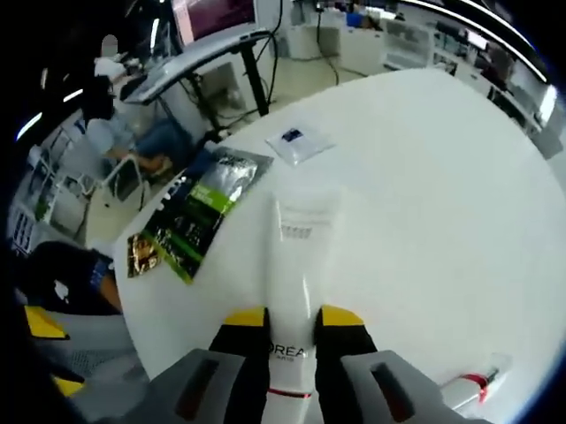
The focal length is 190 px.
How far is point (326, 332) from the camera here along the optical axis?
80 millimetres

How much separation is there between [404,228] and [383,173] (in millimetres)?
65

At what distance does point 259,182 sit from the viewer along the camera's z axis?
0.193 metres

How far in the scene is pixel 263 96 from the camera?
49.6 cm

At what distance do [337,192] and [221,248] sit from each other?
0.122m

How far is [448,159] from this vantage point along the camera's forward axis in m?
0.180

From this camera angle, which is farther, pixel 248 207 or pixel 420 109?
pixel 420 109

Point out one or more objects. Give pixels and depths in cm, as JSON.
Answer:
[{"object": "white bench", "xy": [442, 195], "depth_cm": 15.8}]

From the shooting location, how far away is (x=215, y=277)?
0.152 meters

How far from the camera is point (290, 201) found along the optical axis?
16.9cm

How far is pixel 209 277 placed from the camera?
0.153 m

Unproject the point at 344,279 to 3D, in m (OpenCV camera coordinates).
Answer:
(0.038, 0.046, 0.138)

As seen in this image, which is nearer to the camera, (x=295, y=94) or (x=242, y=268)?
(x=242, y=268)

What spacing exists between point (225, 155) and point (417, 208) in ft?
0.754

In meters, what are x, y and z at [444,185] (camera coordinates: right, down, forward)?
(0.172, -0.042, 0.163)

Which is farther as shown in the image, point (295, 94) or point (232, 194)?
point (295, 94)

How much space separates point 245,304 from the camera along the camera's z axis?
139 mm

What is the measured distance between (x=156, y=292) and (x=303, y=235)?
0.169 metres
